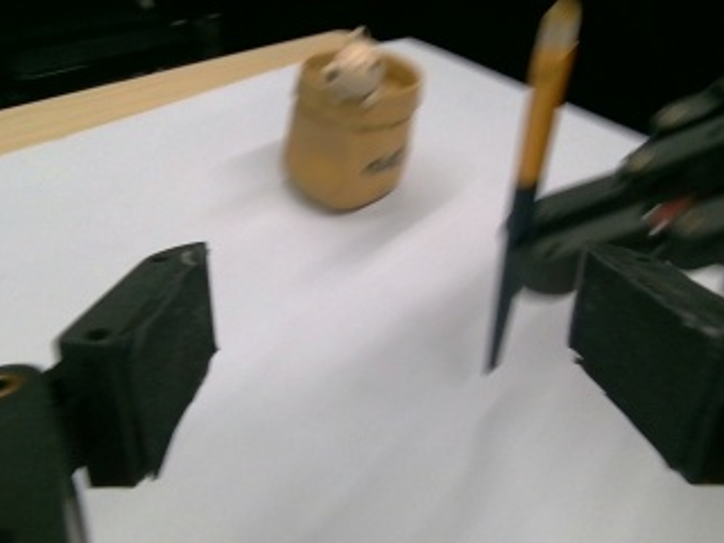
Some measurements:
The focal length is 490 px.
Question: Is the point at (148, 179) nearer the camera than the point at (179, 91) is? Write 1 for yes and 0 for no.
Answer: 1

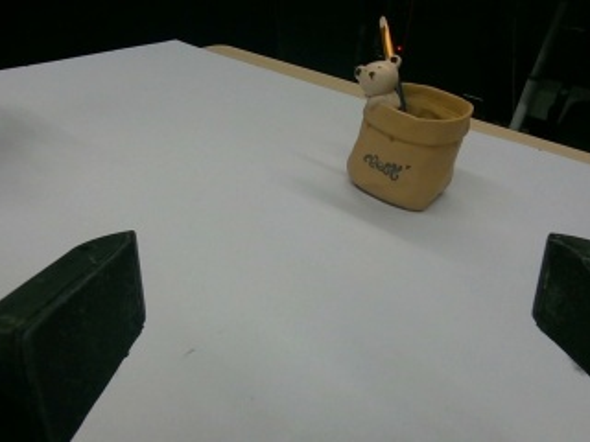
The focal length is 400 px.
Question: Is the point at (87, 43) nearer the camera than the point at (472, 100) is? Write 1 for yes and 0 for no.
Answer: 1

